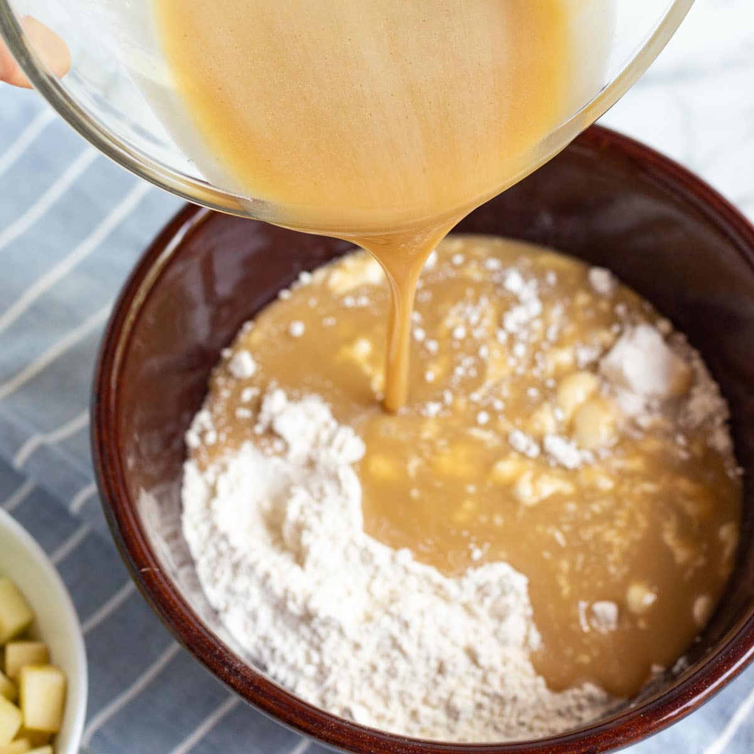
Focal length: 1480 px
[request] What distance separates the diced apple piece near 42,697 from the camera?
[reply] 410 millimeters
[request] I'd like the distance from the camera to point 288,547.
[reply] 421 millimeters
[request] If you stretched a string from point 528,362 straight to the diced apple piece near 42,697, how long would it be?
[reply] 173 millimeters
[request] Checking: how far is point 144,218 from my camera right now?
[reply] 504 millimeters
